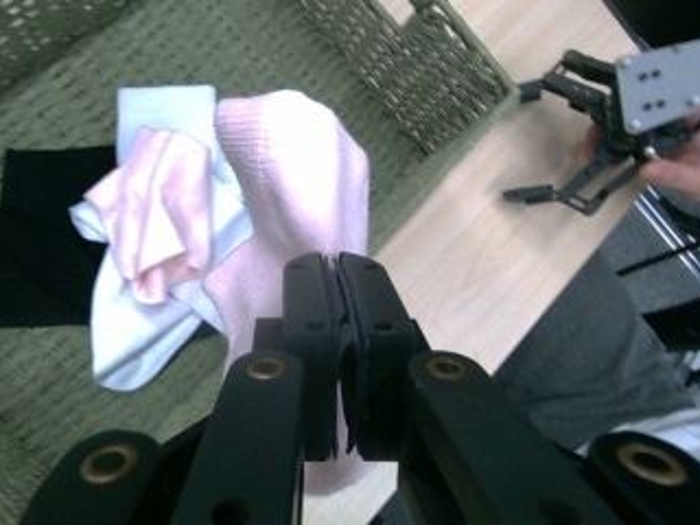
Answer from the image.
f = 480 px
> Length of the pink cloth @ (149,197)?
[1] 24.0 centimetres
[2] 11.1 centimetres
[2]
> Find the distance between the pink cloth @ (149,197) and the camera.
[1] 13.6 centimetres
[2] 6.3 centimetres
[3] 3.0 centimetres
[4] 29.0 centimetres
[4]
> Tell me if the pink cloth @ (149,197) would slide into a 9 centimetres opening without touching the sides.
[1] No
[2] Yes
[2]
